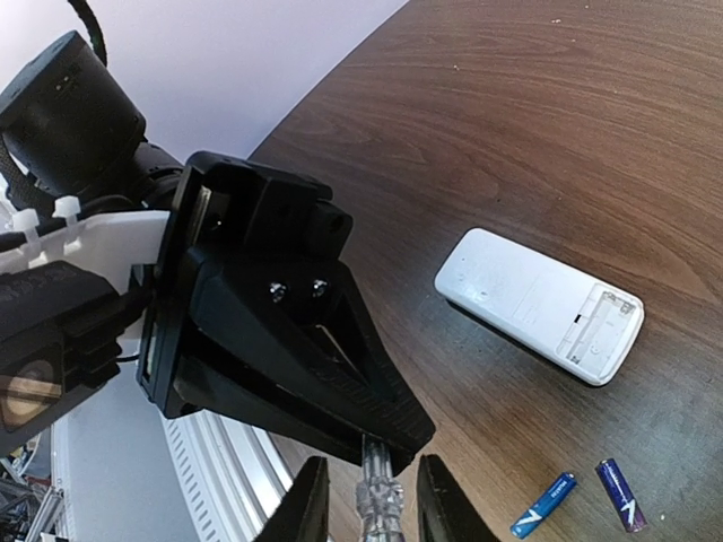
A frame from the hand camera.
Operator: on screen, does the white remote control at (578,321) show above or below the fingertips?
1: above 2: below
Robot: 1
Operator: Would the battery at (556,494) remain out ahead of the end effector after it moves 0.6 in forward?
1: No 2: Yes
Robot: 2
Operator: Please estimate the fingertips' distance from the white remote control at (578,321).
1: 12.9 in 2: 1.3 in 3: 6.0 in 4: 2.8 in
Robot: 3
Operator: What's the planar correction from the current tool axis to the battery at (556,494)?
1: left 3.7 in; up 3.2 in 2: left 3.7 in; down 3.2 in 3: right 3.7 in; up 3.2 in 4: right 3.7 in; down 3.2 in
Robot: 4
